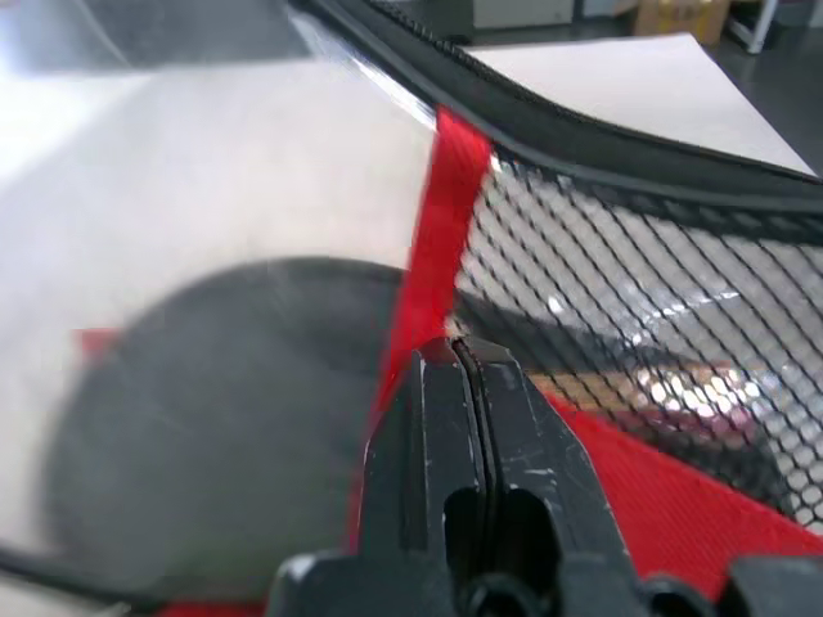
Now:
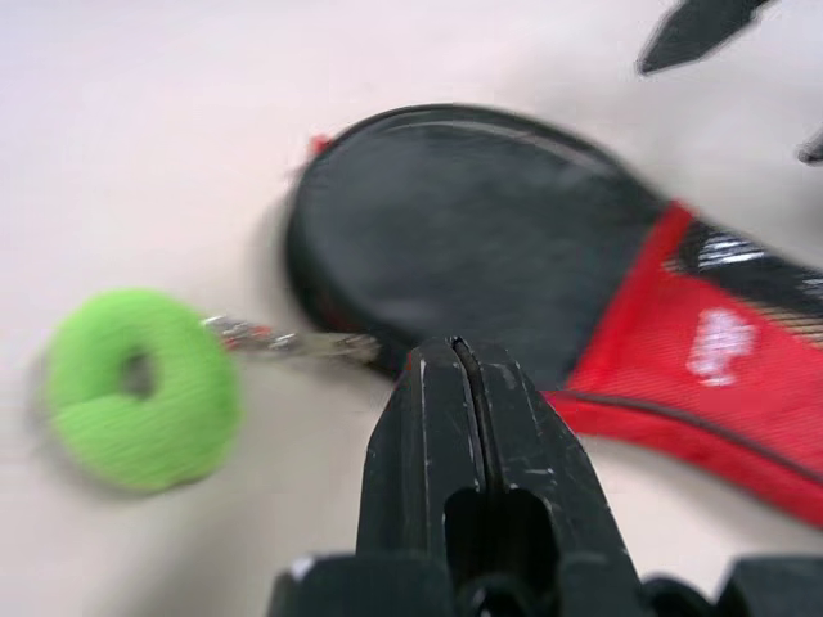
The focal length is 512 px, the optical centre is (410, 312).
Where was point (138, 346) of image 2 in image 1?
out of view
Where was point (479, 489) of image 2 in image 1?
on the gripper
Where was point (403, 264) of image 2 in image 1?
out of view
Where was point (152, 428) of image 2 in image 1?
out of view
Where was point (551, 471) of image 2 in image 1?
on the gripper
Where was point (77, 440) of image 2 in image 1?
out of view
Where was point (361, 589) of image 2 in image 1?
on the gripper
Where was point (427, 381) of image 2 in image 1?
on the gripper
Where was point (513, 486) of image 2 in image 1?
on the gripper
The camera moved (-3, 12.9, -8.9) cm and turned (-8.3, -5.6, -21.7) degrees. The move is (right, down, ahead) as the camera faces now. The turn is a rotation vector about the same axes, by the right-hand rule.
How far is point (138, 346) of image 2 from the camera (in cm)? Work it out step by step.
Same point in image 1: out of view, so can't triangulate
Depth ~ 17.2 cm
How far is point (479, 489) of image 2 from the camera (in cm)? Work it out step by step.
Same point in image 1: it moves with the camera, so can't triangulate
Depth ~ 6.0 cm
